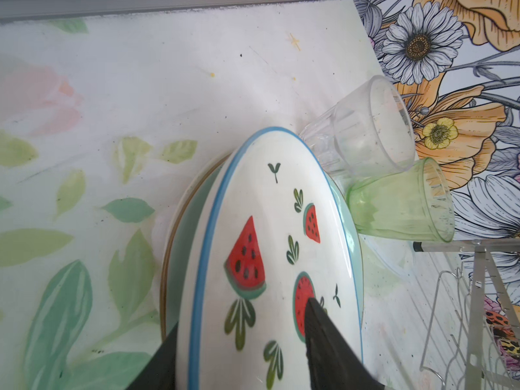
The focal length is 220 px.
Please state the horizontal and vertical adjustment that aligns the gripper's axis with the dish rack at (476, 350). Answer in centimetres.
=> Shift 23.6 centimetres to the right and 16.0 centimetres down.
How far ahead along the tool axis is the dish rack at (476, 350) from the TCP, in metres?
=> Looks like 0.071 metres.
